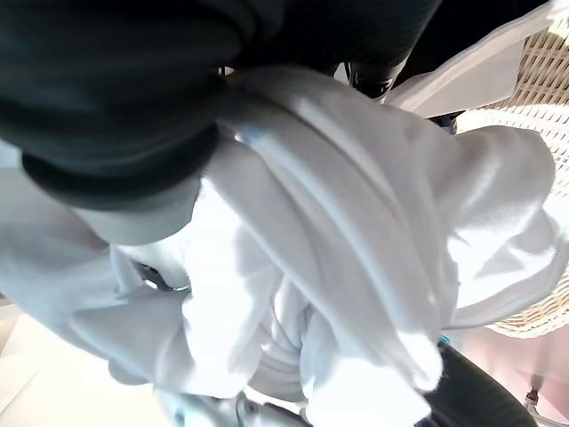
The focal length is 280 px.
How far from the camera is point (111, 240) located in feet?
0.251

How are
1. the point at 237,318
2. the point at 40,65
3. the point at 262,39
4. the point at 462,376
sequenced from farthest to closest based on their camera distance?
1. the point at 462,376
2. the point at 237,318
3. the point at 262,39
4. the point at 40,65

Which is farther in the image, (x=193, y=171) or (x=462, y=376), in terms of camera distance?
(x=462, y=376)

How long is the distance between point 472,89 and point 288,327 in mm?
198

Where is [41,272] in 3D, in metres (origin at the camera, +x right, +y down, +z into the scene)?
(-0.077, 0.016, 0.095)

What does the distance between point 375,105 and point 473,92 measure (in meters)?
0.159

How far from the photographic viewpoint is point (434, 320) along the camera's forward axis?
0.272 feet

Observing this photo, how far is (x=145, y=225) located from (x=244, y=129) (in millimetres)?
35

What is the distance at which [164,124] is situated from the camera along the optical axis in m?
0.053

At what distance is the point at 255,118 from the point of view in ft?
0.227

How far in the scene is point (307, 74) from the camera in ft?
0.238

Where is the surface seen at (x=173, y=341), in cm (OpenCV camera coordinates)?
(-3.4, 4.0, 9.8)

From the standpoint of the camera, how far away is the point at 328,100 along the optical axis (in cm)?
7.3

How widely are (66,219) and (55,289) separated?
0.025 meters

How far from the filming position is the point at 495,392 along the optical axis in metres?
0.112

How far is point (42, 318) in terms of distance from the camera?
10.0cm

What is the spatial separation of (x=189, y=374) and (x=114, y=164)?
0.077 m

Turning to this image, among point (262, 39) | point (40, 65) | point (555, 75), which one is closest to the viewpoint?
point (40, 65)

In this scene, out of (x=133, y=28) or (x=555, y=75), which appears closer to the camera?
(x=133, y=28)

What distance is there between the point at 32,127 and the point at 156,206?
0.089 ft

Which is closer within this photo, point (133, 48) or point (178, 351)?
point (133, 48)

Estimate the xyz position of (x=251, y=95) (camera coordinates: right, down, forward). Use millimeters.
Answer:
(-5, -34, 72)

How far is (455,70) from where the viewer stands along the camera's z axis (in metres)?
0.172
